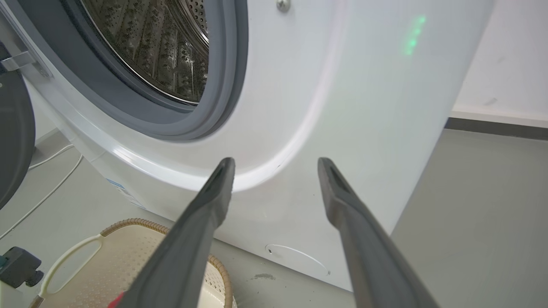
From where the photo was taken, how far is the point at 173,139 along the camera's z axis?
29.1cm

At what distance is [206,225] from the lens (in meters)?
0.07

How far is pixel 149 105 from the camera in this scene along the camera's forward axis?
0.34 m

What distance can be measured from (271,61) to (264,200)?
16.8 cm

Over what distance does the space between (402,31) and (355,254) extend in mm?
104

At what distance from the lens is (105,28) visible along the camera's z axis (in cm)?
34.4

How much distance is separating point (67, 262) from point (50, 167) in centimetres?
78.0

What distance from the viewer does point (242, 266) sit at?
46.0cm

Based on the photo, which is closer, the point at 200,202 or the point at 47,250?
the point at 200,202

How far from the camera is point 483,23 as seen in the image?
87mm

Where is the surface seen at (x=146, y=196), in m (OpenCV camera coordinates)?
(-0.284, 0.102, 0.474)

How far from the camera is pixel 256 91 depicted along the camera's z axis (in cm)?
18.5

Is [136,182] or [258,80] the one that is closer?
[258,80]

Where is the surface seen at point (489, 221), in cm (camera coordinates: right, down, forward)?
(49.3, 15.9, 45.2)

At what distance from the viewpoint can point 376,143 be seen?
0.484 ft

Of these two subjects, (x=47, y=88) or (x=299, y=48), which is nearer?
(x=299, y=48)

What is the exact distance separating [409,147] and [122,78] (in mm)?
421
